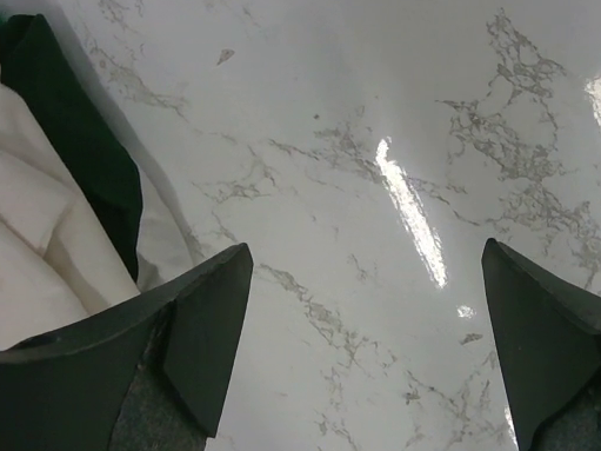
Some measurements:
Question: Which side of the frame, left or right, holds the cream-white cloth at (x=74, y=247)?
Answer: Left.

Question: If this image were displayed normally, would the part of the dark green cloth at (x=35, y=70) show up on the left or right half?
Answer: Left.

